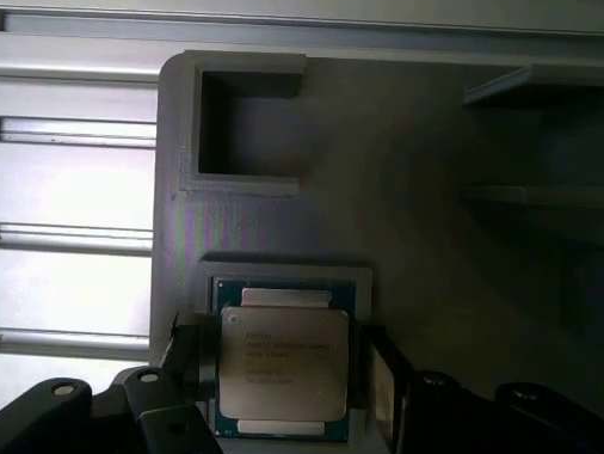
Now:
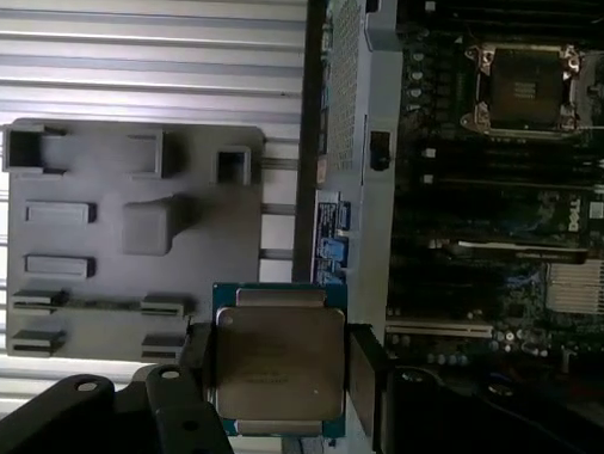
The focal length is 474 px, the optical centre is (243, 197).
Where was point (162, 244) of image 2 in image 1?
out of view
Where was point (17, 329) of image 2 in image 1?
out of view
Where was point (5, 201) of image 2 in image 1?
[141, 256]
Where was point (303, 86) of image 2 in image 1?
out of view
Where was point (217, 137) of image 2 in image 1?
out of view
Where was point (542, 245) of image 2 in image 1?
out of view
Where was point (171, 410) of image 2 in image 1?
on the gripper
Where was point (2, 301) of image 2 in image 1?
out of view
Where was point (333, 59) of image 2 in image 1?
out of view
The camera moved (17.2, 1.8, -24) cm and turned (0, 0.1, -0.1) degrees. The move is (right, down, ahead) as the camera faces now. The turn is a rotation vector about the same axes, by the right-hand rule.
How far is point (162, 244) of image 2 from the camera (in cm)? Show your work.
Match in image 1: out of view, so can't triangulate
Estimated depth ≈ 26.8 cm
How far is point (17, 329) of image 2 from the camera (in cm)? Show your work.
Match in image 1: out of view, so can't triangulate
Estimated depth ≈ 41.0 cm
